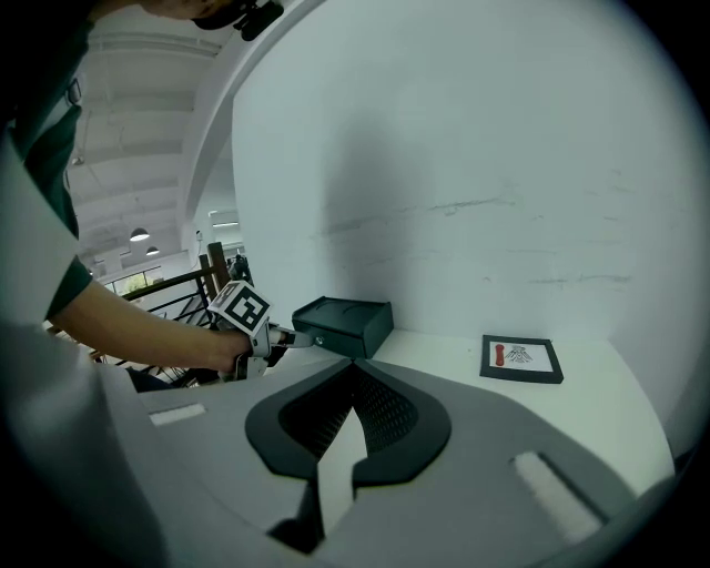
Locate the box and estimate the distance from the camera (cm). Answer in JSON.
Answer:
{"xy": [344, 323], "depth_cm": 37.9}

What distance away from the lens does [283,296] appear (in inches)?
27.86

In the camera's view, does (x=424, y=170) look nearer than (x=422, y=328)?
Yes

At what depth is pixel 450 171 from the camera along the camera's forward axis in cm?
26.2

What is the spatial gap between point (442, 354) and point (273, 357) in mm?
334

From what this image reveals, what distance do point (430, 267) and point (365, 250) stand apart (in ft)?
0.54

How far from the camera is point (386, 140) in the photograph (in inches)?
11.94

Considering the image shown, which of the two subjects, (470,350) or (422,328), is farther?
(422,328)

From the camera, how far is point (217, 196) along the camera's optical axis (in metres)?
3.28

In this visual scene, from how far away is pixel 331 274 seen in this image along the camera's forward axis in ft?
1.67

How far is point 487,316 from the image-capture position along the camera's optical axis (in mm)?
297

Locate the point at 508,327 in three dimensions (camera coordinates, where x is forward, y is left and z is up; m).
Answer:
(0.274, -0.320, -0.100)

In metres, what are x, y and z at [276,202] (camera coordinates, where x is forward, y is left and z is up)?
(0.559, 0.296, 0.290)

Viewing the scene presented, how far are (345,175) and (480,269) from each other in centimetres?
37.8

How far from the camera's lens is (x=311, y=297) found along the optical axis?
59.7 cm

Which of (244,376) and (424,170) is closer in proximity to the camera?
(244,376)

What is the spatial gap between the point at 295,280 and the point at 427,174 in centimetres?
54.3

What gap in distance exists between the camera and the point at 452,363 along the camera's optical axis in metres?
0.28
